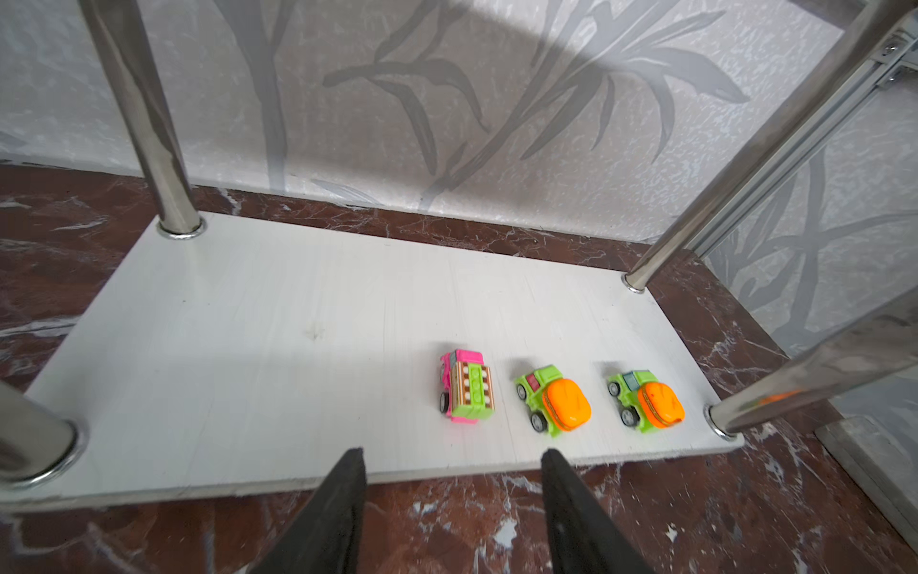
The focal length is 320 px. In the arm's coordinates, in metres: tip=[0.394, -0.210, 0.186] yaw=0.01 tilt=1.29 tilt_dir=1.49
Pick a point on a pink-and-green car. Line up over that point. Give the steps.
Pink-and-green car: at (466, 393)
Where the gripper would land: (389, 549)
Error right in the image ≈ 0.032 m
Error up in the image ≈ 0.068 m
Image right, in the arm's axes = (cos(yaw), sin(yaw)) = (cos(0.01), sin(0.01)) = (1.000, 0.010)
Image up, in the arm's axes = (-sin(yaw), cos(yaw)) = (-0.010, 1.000)
Move = error right × image right + error up × image up = 0.032 × (1.000, 0.010) + 0.068 × (-0.010, 1.000) = (0.031, 0.068) m
New position = tip + move = (0.394, -0.210) + (0.031, 0.068) = (0.425, -0.142) m
Length of the move = √(0.031² + 0.068²) = 0.075 m
Lined up before moving (within 0.02 m)? 0.075 ≥ 0.02, so no
